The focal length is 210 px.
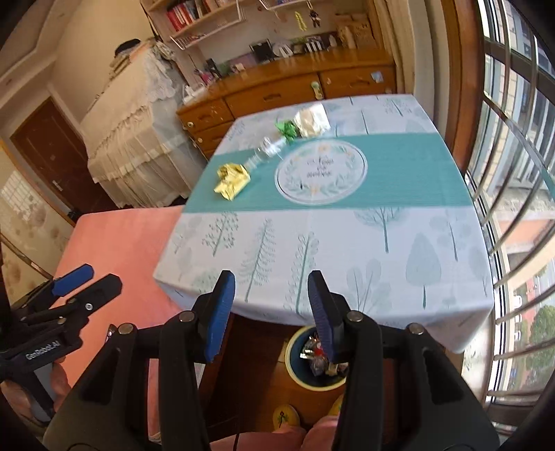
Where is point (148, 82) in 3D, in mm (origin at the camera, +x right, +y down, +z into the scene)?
(-801, -883, 1021)

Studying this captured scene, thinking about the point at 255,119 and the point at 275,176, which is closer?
the point at 275,176

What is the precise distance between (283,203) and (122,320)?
70.8 centimetres

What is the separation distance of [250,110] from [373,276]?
102.8 cm

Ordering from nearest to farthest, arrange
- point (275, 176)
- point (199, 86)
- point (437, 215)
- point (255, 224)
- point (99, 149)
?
point (437, 215) → point (255, 224) → point (275, 176) → point (199, 86) → point (99, 149)

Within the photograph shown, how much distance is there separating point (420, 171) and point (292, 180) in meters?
0.283

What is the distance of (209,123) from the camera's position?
1156mm

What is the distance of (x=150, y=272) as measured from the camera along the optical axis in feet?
2.173

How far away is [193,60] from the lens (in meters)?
1.124

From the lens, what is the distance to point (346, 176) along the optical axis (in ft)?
1.381

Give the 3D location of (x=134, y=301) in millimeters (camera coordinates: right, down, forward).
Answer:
(-492, 299, 611)

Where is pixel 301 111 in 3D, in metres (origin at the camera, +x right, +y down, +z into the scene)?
(0.077, -0.277, 0.508)

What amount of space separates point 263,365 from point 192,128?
1.394m

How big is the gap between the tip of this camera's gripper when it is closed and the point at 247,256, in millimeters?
270

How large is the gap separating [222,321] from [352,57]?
3.609ft

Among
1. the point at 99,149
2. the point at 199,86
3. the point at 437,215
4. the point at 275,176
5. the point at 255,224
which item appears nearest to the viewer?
the point at 437,215

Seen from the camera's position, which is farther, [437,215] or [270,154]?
[270,154]

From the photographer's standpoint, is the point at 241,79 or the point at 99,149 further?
the point at 99,149

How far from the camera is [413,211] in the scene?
0.317 meters

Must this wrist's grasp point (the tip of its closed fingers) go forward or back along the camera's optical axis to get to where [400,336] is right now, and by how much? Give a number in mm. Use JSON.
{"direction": "back", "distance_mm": 66}

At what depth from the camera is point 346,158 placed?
1.479 feet

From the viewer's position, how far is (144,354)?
6.1 cm

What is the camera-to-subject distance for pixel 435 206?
302 mm

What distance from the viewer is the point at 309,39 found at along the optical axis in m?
0.964

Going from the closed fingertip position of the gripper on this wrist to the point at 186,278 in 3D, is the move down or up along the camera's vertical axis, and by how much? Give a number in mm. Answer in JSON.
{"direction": "down", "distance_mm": 90}

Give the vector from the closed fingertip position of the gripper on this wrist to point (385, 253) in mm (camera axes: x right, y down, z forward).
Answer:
(178, 19, 170)

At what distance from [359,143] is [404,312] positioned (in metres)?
0.389
